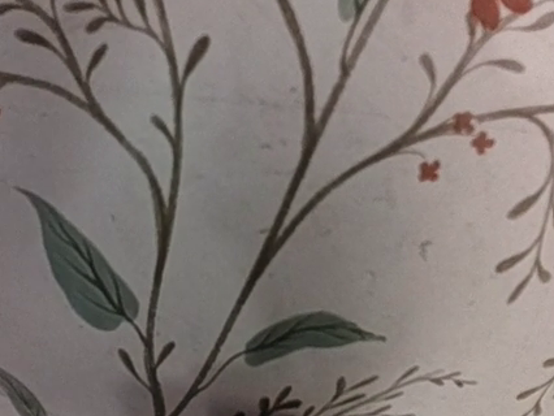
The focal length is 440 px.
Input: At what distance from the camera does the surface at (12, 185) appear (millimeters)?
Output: about 70 mm
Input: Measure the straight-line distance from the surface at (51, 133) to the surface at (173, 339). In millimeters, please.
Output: about 45 mm
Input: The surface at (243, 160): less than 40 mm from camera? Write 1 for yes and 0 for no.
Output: 0
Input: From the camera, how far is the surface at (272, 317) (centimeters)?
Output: about 8.0 cm
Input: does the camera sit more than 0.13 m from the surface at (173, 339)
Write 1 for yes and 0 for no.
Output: 0
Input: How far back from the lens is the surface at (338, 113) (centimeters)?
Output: about 6.7 cm
